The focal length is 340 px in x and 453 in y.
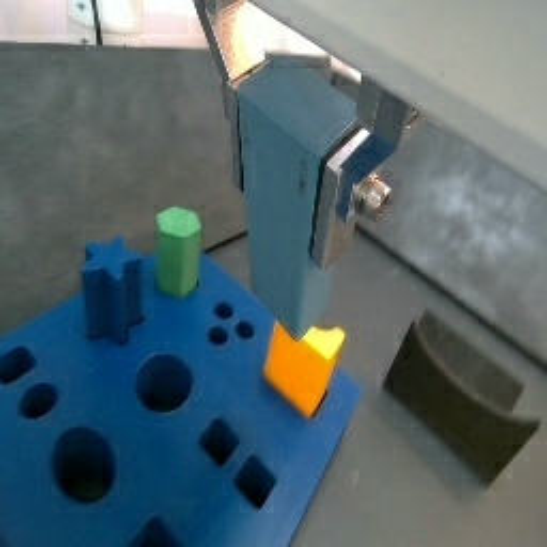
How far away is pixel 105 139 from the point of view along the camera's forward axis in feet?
1.216

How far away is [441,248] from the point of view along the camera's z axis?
540 mm

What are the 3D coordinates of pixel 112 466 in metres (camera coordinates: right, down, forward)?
(-0.104, 0.096, 0.222)

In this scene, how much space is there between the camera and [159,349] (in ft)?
0.903

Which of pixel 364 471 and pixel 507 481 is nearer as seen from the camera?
pixel 364 471

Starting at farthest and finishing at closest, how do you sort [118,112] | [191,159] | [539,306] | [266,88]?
[539,306] > [191,159] > [118,112] > [266,88]

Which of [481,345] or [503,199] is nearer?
[481,345]

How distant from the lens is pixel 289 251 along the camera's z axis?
0.490 ft

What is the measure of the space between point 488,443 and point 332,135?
1.034ft

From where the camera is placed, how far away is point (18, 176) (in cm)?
31.1

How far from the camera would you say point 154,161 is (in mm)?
411

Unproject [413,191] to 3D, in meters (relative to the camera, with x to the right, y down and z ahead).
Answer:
(0.254, -0.110, 0.578)

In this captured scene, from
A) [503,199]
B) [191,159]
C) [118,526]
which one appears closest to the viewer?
[118,526]

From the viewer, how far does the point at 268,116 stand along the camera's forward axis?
11.8 centimetres

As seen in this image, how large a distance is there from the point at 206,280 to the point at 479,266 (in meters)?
0.429

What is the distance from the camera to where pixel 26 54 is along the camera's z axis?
321 mm

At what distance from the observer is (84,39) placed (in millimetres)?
481

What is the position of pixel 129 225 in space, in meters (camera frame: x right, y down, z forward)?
(-0.158, -0.043, 0.382)

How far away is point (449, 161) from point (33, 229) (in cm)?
60.6

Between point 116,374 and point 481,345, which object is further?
point 481,345

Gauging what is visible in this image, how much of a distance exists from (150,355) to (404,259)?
43.8 centimetres

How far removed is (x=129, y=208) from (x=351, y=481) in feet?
1.040

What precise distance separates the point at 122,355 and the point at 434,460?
0.988ft
